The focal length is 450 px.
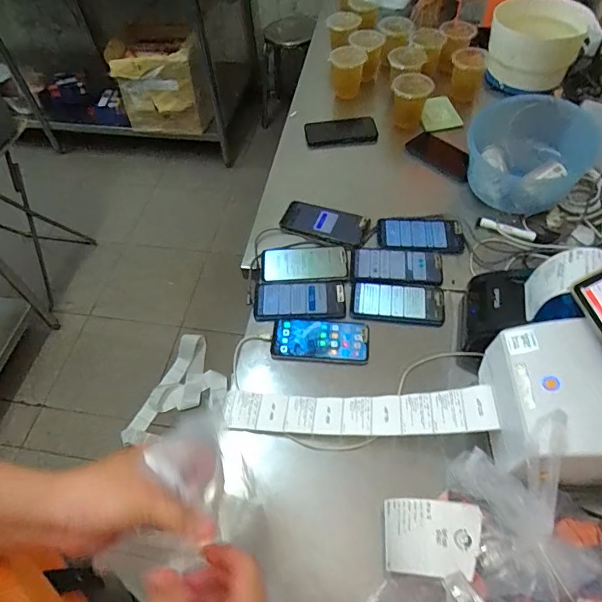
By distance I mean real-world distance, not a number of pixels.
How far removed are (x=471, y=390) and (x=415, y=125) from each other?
0.667 m

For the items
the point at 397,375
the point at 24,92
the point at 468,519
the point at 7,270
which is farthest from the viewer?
the point at 24,92

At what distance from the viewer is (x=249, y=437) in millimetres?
676

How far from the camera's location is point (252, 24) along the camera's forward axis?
212.2cm

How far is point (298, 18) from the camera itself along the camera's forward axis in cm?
217.0

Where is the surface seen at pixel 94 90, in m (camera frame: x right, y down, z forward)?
(-1.006, -1.022, 2.193)

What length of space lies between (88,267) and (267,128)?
111.8 cm

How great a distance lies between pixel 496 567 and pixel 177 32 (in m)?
2.170

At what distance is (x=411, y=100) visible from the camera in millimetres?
973

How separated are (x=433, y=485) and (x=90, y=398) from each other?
1.441 metres

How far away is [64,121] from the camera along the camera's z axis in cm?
236.0

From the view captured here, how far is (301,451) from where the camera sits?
26.20 inches

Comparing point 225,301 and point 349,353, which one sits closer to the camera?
point 349,353

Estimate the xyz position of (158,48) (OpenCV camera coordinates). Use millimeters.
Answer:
(-650, -1157, 2065)

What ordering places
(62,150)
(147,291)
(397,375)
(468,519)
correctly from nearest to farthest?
1. (468,519)
2. (397,375)
3. (147,291)
4. (62,150)

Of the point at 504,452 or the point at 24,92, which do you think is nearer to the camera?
the point at 504,452

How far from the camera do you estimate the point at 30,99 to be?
232.2 centimetres

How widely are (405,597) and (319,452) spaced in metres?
0.209

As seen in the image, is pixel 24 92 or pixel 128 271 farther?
pixel 24 92

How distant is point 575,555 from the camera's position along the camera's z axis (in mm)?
514

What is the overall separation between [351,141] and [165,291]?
1.179 m

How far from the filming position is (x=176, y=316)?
187.6cm

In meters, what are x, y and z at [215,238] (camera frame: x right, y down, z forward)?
(-0.394, -0.290, 2.076)
